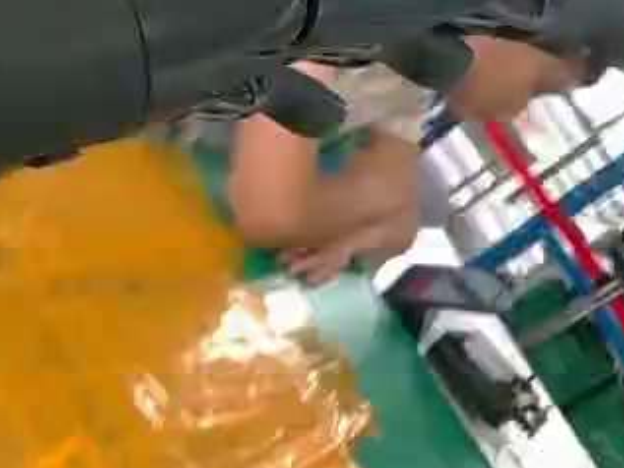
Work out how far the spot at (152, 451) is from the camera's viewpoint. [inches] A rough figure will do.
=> Somewhere near 20 inches.
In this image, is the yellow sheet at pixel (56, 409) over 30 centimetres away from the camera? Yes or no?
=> yes
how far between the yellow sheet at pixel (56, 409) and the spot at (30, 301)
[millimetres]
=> Estimated: 82 millimetres.
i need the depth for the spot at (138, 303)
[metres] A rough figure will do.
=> Roughly 0.62 metres from the viewpoint.
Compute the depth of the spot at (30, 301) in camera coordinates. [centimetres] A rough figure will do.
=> Looks like 52 centimetres.
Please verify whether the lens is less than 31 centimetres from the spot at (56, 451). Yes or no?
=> no
